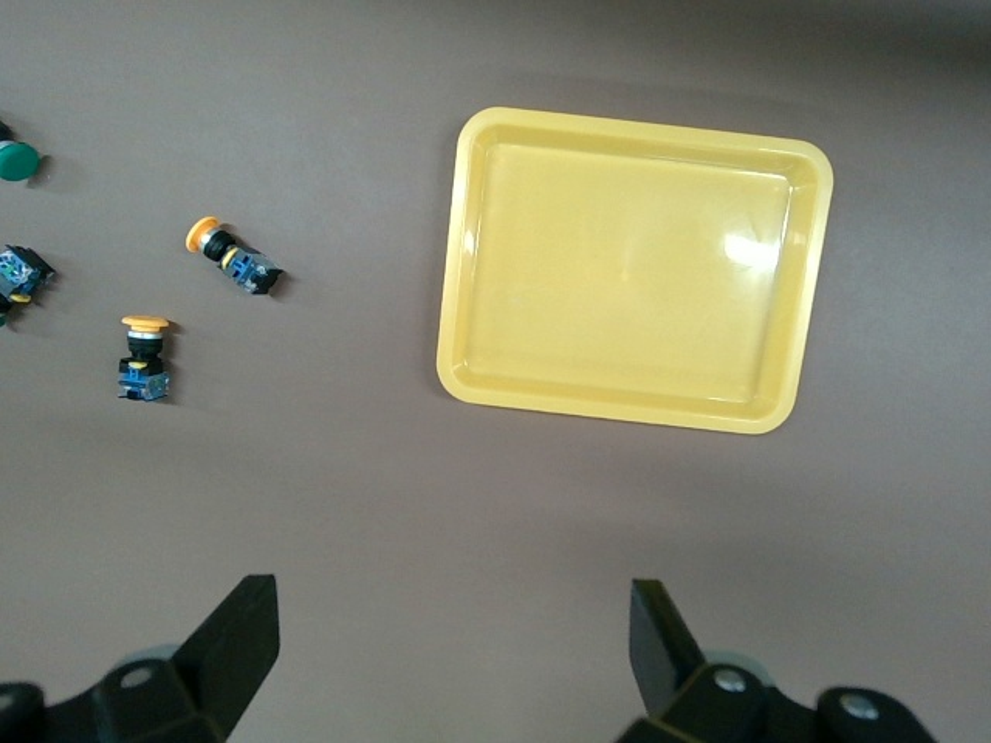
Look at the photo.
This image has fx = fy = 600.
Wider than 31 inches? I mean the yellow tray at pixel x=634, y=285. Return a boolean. False
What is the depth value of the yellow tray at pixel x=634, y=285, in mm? About 566 millimeters
